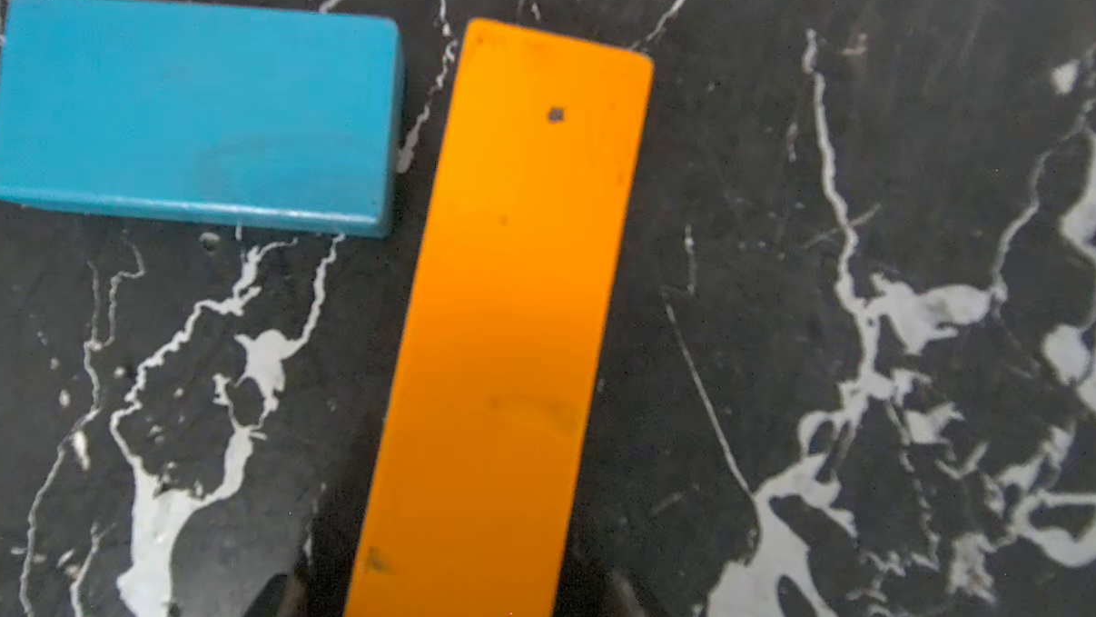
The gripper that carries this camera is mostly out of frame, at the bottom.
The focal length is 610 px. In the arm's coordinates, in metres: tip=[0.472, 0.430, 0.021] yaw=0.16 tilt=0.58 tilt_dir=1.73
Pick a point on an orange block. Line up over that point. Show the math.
Orange block: at (461, 545)
Where the gripper would land: (462, 603)
Offset right in the image ~ 0.000 m
Offset up in the image ~ 0.012 m
Image right, in the arm's axes = (cos(yaw), sin(yaw)) = (cos(0.16), sin(0.16)) = (0.987, 0.159)
Image up, in the arm's axes = (-sin(yaw), cos(yaw)) = (-0.159, 0.987)
Move = offset right * image right + offset up * image up = 0.000 * (0.987, 0.159) + 0.012 * (-0.159, 0.987) = (-0.002, 0.012) m
Goal = tip + move = (0.472, 0.430) + (-0.002, 0.012) = (0.470, 0.442) m
Length of the move = sqrt((-0.002)**2 + 0.012**2) = 0.012 m
Lined up before the move (within 0.02 m)? 0.012 < 0.02, so yes
